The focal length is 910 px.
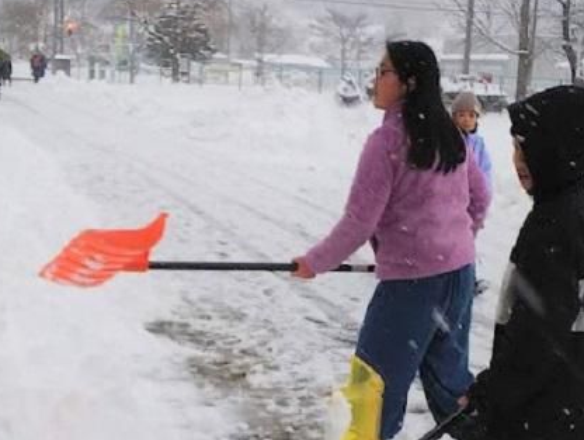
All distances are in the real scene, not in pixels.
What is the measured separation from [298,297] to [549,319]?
12.8ft

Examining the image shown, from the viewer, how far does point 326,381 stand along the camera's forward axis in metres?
4.67

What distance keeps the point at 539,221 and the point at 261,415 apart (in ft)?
6.82

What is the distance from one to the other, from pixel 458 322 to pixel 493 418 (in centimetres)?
86

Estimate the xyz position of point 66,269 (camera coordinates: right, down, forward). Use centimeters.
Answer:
(-105, 23, 418)

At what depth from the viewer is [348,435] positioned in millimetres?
2601

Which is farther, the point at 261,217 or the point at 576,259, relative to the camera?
the point at 261,217

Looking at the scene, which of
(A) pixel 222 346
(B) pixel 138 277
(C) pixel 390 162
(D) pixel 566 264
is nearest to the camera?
(D) pixel 566 264

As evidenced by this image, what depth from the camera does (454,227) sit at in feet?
10.7

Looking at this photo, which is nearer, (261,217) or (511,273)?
(511,273)

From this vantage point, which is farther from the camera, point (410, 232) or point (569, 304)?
point (410, 232)

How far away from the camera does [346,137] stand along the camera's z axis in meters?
18.1

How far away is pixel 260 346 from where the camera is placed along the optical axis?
5159 mm

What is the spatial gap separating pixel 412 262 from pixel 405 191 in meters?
0.25

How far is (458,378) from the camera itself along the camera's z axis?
3.47 meters

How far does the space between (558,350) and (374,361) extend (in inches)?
37.4

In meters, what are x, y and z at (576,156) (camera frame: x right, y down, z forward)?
(0.74, -0.16, 2.46)

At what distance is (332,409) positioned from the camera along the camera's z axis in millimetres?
2540

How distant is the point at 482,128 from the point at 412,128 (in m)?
23.7

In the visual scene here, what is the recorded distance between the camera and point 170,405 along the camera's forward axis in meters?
4.16

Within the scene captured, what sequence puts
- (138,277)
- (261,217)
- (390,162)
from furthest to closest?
1. (261,217)
2. (138,277)
3. (390,162)

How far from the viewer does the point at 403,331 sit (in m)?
3.25

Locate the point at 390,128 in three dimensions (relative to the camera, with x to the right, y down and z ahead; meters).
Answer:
(0.33, -0.30, 3.12)
